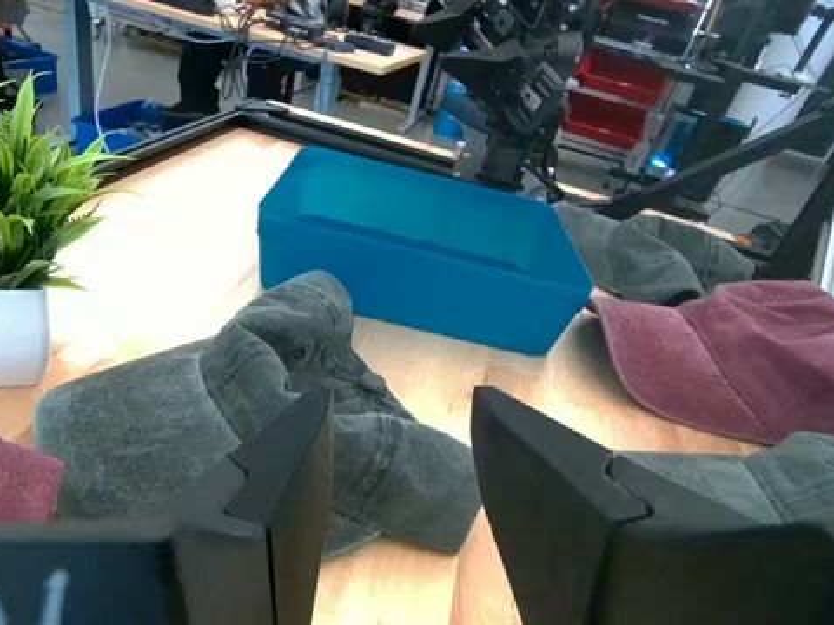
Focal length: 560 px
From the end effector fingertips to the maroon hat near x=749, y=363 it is 17 inches.
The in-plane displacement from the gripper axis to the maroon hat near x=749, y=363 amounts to 11 inches right and 5 inches down.
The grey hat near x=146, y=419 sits 8 inches from the gripper's fingertips.
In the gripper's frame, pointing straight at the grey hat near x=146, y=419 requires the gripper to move down.
